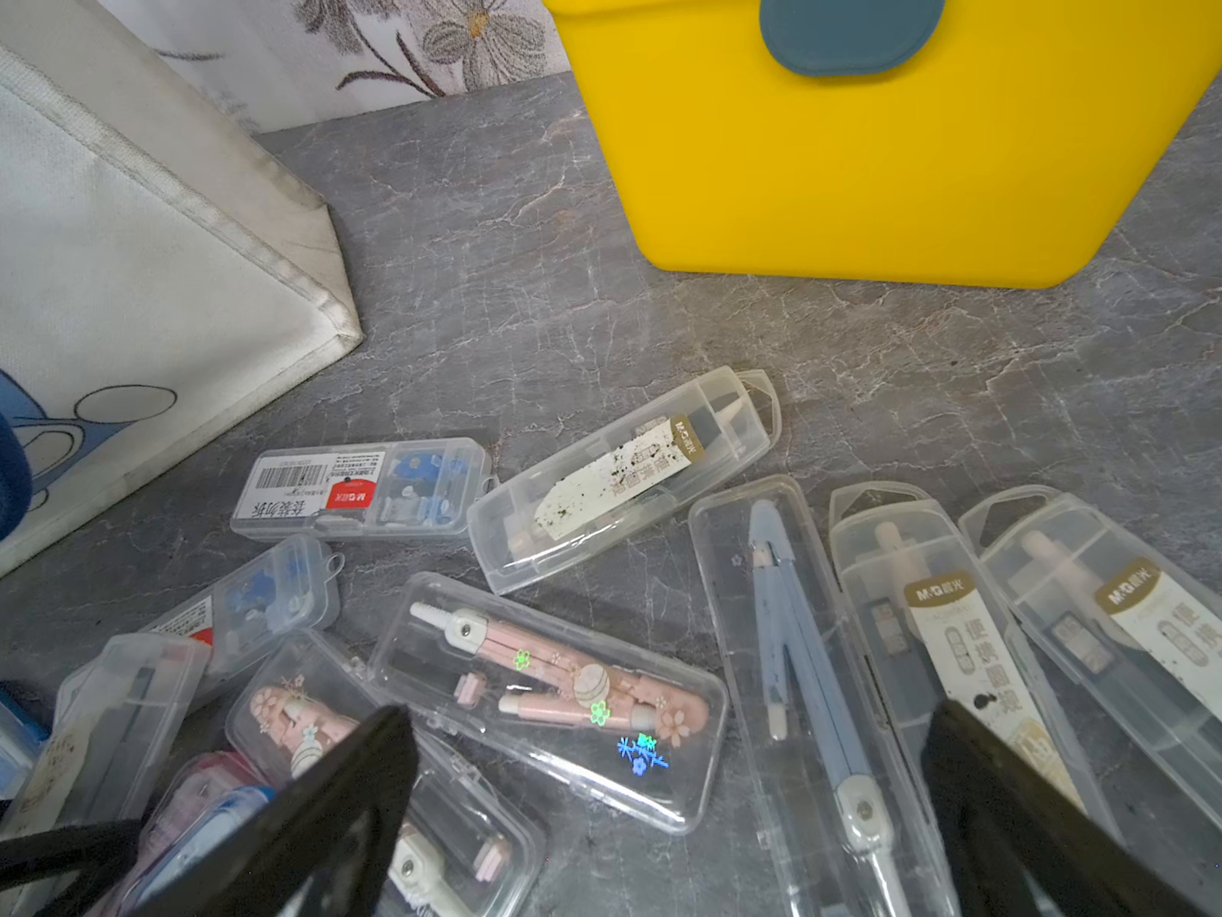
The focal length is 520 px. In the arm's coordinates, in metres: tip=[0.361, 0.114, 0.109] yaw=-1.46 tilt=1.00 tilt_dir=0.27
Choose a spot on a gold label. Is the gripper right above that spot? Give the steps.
Gold label: at (1129, 587)
Where the gripper would land: (728, 749)
Error right in the image ≈ 0.128 m
Error up in the image ≈ 0.041 m
Image right, in the arm's axes = (cos(yaw), sin(yaw)) = (cos(-1.46), sin(-1.46)) = (0.111, -0.994)
Image up, in the arm's axes = (-sin(yaw), cos(yaw)) = (0.994, 0.111)
Move = error right · image right + error up · image up = 0.128 · (0.111, -0.994) + 0.041 · (0.994, 0.111) = (0.055, -0.123) m
Target = tip + move = (0.361, 0.114) + (0.055, -0.123) = (0.416, -0.009) m
Length of the move = √(0.055² + (-0.123)²) = 0.135 m
Lined up (within 0.02 m)? 0.135 ≥ 0.02, so no
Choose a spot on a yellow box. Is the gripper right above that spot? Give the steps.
Yellow box: at (966, 166)
Where the gripper would land: (728, 749)
Error right in the image ≈ 0.100 m
Error up in the image ≈ 0.164 m
Image right, in the arm's axes = (cos(yaw), sin(yaw)) = (cos(-1.46), sin(-1.46)) = (0.111, -0.994)
Image up, in the arm's axes = (-sin(yaw), cos(yaw)) = (0.994, 0.111)
Move = error right · image right + error up · image up = 0.100 · (0.111, -0.994) + 0.164 · (0.994, 0.111) = (0.174, -0.081) m
Target = tip + move = (0.361, 0.114) + (0.174, -0.081) = (0.535, 0.033) m
Length of the move = √(0.174² + (-0.081)²) = 0.192 m
Lined up (within 0.02 m)? 0.192 ≥ 0.02, so no
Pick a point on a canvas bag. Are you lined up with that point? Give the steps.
Canvas bag: at (131, 284)
Where the gripper would land: (728, 749)
Error right in the image ≈ -0.242 m
Error up in the image ≈ 0.165 m
Image right, in the arm's axes = (cos(yaw), sin(yaw)) = (cos(-1.46), sin(-1.46)) = (0.111, -0.994)
Image up, in the arm's axes = (-sin(yaw), cos(yaw)) = (0.994, 0.111)
Move = error right · image right + error up · image up = -0.242 · (0.111, -0.994) + 0.165 · (0.994, 0.111) = (0.137, 0.259) m
Target = tip + move = (0.361, 0.114) + (0.137, 0.259) = (0.498, 0.373) m
Length of the move = √(0.137² + 0.259²) = 0.293 m
Lined up (within 0.02 m)? 0.293 ≥ 0.02, so no
